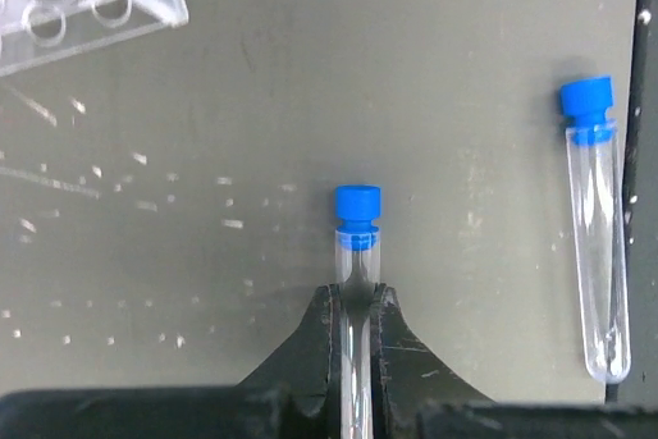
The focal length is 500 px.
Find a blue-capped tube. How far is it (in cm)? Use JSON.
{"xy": [594, 158], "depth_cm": 14.2}
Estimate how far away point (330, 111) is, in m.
0.143
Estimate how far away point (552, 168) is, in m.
0.145
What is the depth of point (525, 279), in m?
0.151
